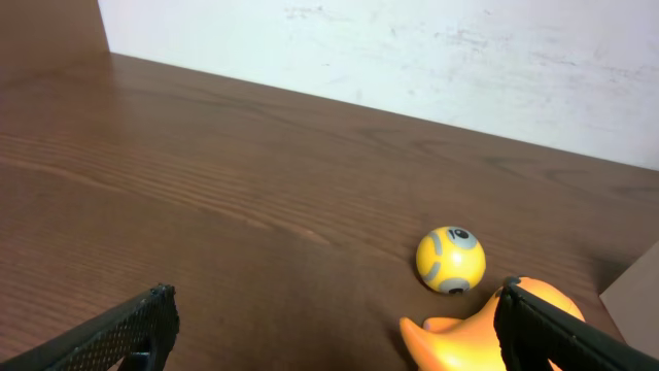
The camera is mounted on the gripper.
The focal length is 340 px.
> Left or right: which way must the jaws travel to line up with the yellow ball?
Right
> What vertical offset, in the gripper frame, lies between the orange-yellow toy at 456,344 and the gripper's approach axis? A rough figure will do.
Down by 0.10 metres
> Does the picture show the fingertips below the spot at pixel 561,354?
No
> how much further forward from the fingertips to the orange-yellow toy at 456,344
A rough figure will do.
0.07 metres
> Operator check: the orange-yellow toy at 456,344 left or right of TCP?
Right
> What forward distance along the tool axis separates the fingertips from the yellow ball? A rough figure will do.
0.15 metres
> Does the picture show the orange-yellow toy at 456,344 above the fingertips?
No
